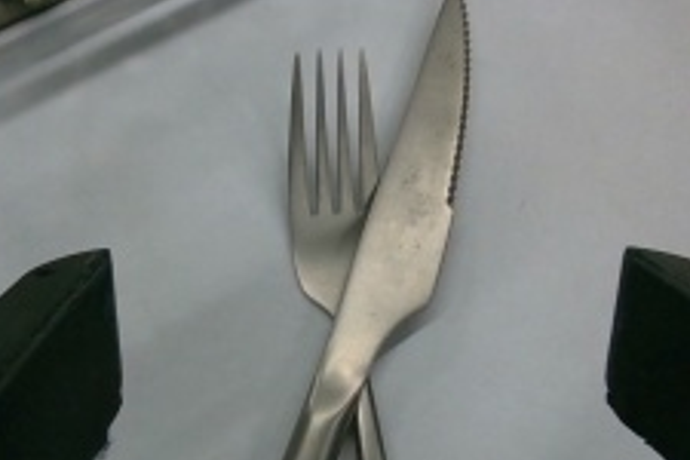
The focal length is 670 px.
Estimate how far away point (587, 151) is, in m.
0.18
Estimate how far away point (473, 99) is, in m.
0.19
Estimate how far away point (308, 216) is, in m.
0.17
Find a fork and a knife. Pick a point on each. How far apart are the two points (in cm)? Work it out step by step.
Fork: pixel (329, 216), depth ≈ 17.0 cm
Knife: pixel (409, 219), depth ≈ 16.6 cm
Offset across the image ≈ 2.0 cm
Depth offset = 17.0 − 16.6 = 0.4 cm
Distance = √(offset across the image² + depth offset²) = √(2.0² + 0.4²) = 2.0 cm
